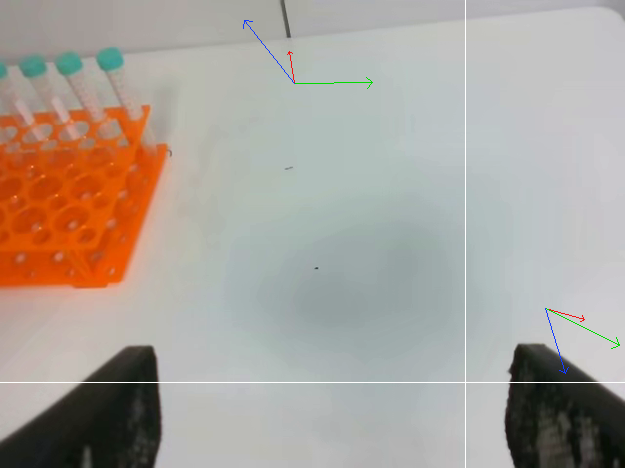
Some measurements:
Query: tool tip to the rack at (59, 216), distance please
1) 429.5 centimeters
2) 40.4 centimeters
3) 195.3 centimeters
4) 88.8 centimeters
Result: 2) 40.4 centimeters
